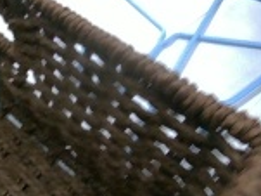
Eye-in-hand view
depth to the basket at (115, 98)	16.8cm
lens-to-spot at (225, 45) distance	33.0cm
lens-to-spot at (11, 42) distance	22.8cm
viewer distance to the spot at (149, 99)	15.0cm
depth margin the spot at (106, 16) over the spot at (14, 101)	9.0cm
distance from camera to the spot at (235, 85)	30.0cm
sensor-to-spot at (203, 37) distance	33.2cm
